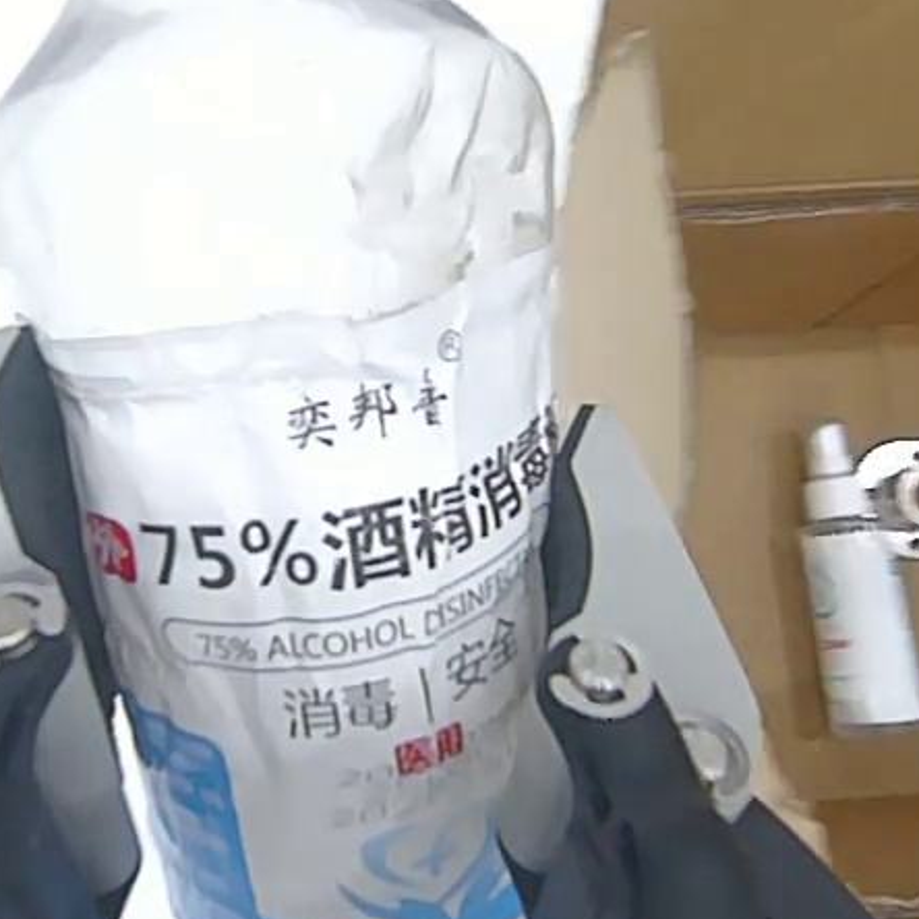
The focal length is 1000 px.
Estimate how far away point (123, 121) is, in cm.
9.1
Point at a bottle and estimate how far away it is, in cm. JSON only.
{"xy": [263, 189], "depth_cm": 9.1}
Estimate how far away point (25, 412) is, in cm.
11.2
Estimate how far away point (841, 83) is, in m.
0.291
